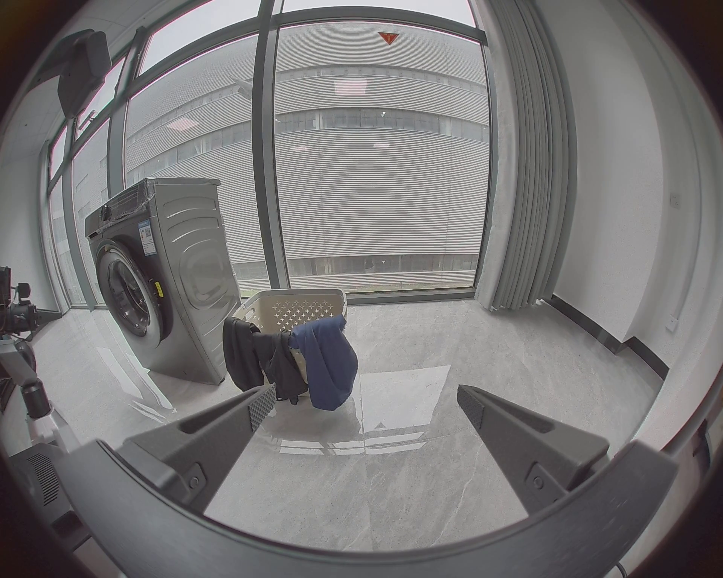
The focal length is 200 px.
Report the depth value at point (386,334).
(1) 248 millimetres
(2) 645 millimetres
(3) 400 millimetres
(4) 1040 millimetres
(4) 1040 millimetres
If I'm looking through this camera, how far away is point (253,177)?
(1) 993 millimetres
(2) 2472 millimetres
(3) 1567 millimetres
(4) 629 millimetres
(1) 993 millimetres
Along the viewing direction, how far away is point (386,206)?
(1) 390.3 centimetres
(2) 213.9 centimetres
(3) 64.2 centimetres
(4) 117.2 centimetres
(4) 117.2 centimetres
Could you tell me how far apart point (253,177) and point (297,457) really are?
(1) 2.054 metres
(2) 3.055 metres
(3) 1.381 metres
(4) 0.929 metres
(3) 1.381 metres
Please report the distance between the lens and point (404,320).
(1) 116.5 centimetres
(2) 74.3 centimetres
(1) 116.5 centimetres
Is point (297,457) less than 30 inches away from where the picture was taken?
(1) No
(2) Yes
(2) Yes
